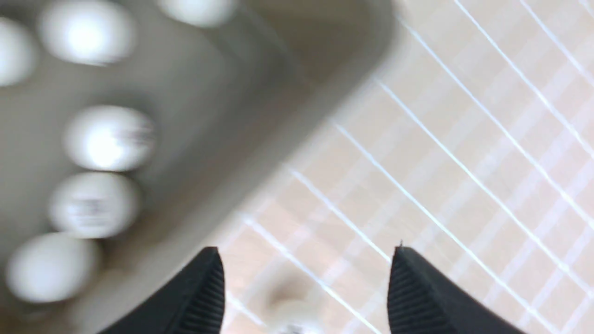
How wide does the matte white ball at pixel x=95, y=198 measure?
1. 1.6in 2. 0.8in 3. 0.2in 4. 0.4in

1.

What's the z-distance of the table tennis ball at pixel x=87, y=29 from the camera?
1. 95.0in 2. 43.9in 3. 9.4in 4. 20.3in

3.

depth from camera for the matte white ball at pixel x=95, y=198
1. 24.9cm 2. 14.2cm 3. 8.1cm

1.

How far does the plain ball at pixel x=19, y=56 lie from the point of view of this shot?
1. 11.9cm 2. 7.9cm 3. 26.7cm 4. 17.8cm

3.

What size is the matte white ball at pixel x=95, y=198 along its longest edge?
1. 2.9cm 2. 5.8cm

2.

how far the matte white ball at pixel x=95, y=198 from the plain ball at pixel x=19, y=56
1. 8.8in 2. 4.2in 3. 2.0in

2.

